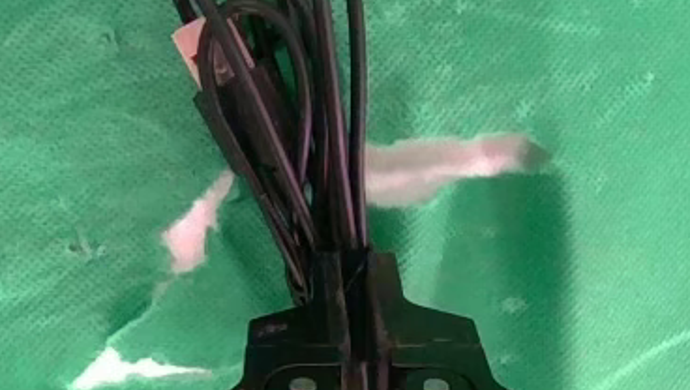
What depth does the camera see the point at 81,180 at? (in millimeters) From the viewpoint of this photo, the point at 81,180 is 148 mm away.
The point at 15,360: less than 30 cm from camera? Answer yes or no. yes
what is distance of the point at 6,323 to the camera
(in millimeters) The point at 6,323 sits 148 mm from the camera.
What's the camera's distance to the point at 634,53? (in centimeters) From the lens, the point at 634,53 is about 16.9 cm away.
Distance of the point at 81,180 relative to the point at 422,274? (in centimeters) In the real scene, the point at 422,274 and the point at 81,180 are separated by 6.9 cm, point to point.
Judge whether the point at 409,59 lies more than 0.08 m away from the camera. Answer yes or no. yes
